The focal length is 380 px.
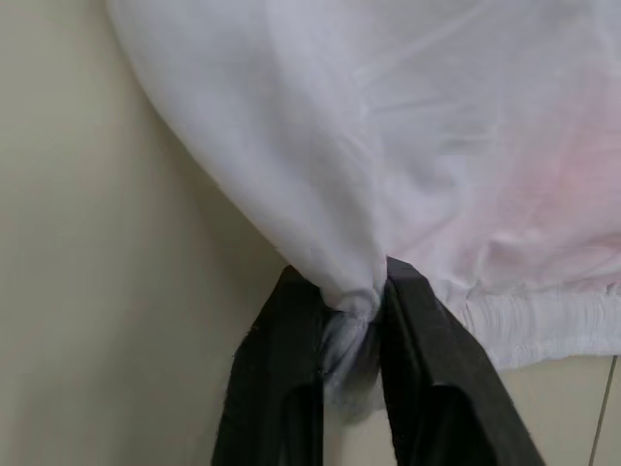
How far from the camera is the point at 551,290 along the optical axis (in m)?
0.116

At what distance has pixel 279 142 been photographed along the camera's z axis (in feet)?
0.227

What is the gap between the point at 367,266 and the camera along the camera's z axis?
7.2 cm

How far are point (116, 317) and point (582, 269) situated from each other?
0.427 feet

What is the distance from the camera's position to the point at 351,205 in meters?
0.071

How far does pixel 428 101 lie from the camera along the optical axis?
91 mm

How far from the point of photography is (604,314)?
12.6cm

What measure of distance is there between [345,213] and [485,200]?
0.051 m

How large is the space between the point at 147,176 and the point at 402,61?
6.1 cm

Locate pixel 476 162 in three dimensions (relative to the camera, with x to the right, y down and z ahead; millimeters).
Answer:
(44, -18, 99)

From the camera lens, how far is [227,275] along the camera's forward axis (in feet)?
0.268

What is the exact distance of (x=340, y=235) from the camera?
0.071 metres

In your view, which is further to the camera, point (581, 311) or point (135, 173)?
point (581, 311)

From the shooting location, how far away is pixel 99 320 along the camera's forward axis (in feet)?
0.252

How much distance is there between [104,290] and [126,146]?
3.0 cm

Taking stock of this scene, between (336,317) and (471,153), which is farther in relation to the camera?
(471,153)

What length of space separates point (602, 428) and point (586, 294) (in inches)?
2.81

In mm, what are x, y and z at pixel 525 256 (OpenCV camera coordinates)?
(62, 7, 107)

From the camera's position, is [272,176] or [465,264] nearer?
[272,176]

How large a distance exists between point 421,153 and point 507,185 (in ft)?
0.100

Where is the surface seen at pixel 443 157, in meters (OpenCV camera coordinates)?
(0.034, -0.019, 0.095)
